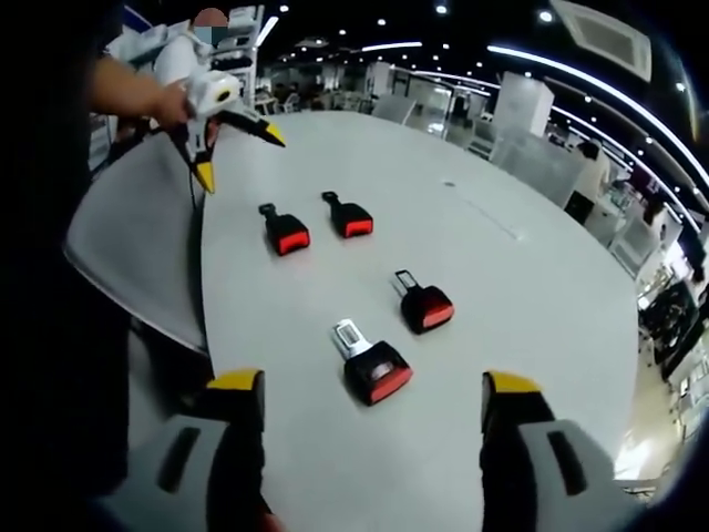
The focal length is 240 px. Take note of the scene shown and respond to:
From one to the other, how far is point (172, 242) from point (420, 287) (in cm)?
35.7

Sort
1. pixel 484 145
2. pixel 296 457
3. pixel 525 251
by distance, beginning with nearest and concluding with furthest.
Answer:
pixel 296 457, pixel 525 251, pixel 484 145

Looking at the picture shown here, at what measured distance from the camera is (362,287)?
0.293 meters

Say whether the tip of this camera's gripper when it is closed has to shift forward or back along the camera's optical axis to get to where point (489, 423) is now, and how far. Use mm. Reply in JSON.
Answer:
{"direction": "back", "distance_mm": 61}

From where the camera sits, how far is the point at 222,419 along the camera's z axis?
5.3cm

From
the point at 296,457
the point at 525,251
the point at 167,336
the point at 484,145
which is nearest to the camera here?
the point at 296,457

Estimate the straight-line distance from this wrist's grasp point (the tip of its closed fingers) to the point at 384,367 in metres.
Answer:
0.074

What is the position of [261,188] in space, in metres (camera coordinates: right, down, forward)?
(-0.214, -0.179, 0.452)

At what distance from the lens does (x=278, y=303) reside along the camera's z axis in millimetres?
259

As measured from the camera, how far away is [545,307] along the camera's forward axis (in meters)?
0.308

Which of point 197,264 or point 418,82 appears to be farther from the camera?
point 418,82

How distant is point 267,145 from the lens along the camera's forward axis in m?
0.699

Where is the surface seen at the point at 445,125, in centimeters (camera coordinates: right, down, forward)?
(195.5, -340.1, 445.6)

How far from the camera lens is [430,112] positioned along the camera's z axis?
14.833ft

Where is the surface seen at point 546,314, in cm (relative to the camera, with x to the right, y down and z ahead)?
(30.7, 7.0, 29.8)

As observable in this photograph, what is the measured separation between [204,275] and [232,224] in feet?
0.398

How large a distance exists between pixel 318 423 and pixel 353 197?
40.1 cm

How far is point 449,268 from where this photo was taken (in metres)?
0.340

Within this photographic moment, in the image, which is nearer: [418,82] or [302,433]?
[302,433]

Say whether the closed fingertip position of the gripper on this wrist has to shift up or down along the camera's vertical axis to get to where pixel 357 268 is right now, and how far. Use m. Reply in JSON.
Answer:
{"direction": "up", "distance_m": 0.066}

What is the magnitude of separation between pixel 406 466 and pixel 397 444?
23 millimetres

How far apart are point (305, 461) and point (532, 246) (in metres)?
0.577

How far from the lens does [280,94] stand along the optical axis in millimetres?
4007

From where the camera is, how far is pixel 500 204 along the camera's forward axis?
0.577 m

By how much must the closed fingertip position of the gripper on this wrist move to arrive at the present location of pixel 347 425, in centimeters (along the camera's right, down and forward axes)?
(-1.7, 7.3, 5.0)

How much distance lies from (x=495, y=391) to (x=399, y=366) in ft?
0.436

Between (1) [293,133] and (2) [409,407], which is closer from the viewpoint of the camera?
(2) [409,407]
